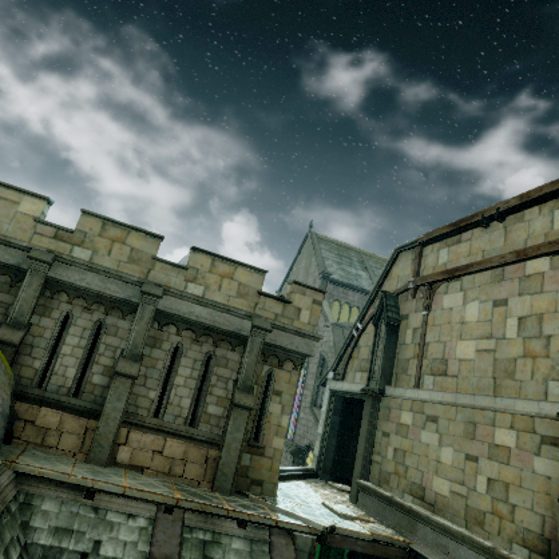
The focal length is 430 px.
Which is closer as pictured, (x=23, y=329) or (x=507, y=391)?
(x=23, y=329)

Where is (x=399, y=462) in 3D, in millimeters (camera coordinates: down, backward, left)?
(5886, -14760, -3793)

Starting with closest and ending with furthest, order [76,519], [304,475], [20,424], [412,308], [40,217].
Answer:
1. [76,519]
2. [20,424]
3. [40,217]
4. [412,308]
5. [304,475]

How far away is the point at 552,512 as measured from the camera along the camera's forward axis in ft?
32.7

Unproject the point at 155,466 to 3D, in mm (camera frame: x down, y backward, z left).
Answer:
(5122, -11867, 3462)

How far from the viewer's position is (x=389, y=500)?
13905 millimetres

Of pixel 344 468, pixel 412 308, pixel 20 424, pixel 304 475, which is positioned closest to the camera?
pixel 20 424

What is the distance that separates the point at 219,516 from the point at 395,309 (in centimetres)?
1027

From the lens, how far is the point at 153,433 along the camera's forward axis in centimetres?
1219

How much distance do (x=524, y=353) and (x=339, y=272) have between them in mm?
29689

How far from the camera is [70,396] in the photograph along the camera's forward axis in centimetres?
1161

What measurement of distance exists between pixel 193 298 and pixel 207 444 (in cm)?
426

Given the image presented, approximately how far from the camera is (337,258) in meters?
43.6

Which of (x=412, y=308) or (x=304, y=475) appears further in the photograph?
(x=304, y=475)

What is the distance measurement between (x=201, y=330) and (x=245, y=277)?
2.22m

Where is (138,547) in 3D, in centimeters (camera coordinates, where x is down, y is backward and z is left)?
(593, -963, 318)

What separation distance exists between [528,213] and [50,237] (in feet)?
46.1

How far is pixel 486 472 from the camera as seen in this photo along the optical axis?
461 inches

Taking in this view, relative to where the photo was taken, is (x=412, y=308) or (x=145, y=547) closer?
(x=145, y=547)

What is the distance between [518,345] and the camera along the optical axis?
12.3 meters

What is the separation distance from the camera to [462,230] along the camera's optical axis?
617 inches

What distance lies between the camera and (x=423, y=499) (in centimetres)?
1336

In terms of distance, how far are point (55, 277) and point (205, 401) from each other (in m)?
5.69
